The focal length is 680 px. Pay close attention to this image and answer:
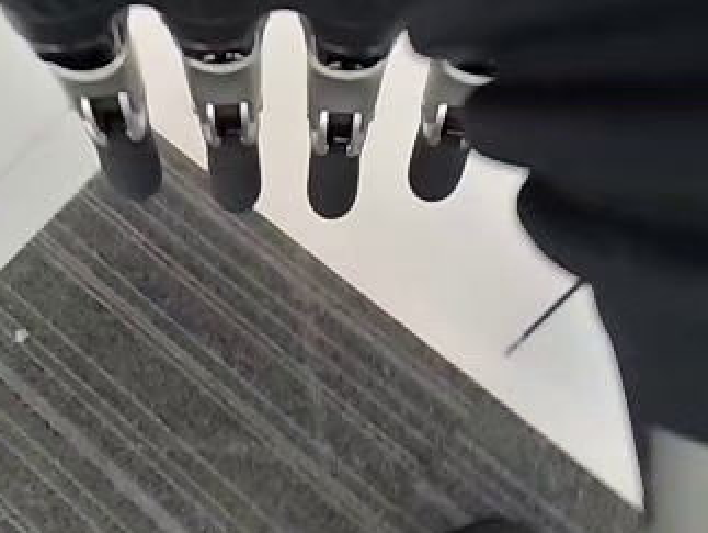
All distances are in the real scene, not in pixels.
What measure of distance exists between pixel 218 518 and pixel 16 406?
0.686 ft

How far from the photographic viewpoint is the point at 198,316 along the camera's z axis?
0.609 meters

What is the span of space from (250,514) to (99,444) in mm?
148

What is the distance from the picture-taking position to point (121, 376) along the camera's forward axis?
1.950ft

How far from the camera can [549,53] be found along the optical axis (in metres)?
0.056

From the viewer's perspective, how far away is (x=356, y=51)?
0.138 m

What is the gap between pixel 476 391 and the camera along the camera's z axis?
0.577 m

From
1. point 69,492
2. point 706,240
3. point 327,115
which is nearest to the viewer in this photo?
point 706,240

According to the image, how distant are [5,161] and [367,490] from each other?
15.71 inches

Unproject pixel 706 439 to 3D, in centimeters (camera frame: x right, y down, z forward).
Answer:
(3.0, 1.5, 5.8)

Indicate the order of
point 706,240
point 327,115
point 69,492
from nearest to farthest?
point 706,240, point 327,115, point 69,492

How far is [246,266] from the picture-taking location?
62.3 cm

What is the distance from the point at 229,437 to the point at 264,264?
15.9 cm

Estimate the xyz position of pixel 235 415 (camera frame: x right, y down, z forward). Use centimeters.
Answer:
(-10.3, 13.0, 57.7)

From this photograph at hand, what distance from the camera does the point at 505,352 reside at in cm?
56.2

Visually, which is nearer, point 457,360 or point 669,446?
point 669,446

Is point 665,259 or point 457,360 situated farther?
point 457,360

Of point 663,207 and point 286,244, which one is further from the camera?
point 286,244

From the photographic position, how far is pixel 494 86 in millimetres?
65

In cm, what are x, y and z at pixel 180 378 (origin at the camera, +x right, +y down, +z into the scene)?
(-15.3, 10.0, 59.1)

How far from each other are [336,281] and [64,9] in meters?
0.523

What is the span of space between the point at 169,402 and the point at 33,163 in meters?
0.232

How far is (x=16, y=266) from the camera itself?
63.1 cm
